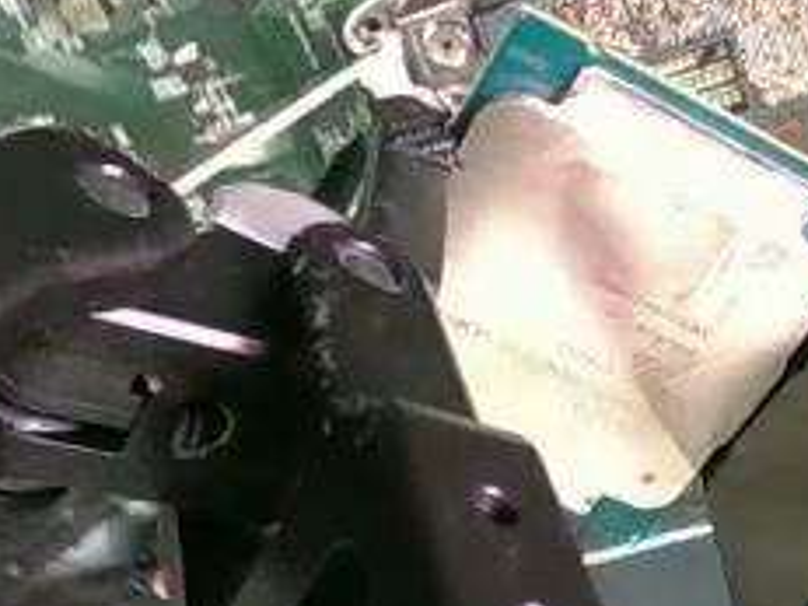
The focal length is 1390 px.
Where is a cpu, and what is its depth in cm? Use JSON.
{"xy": [638, 292], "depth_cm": 14.5}
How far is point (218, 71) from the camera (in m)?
0.243
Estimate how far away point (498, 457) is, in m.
0.092
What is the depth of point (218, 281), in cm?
11.0
